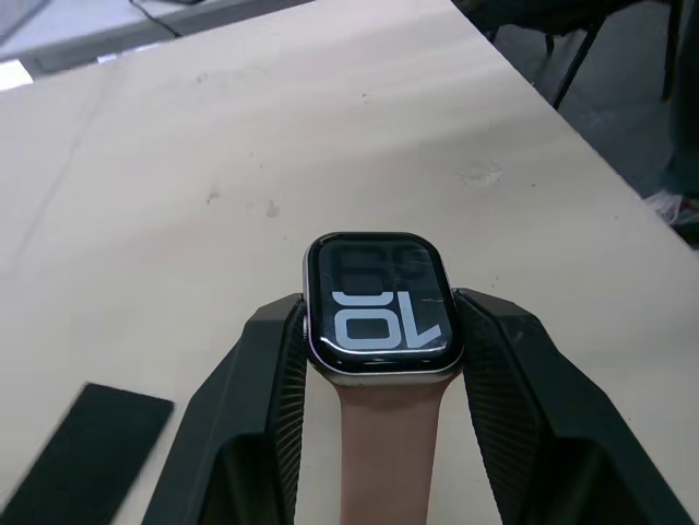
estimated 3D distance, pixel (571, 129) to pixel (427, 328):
26 centimeters
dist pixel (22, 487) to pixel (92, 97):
49 centimeters
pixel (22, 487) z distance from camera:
21 centimeters
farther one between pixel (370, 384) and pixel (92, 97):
Pixel (92, 97)
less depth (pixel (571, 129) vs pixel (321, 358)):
Pixel (321, 358)
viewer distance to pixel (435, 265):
10 centimeters
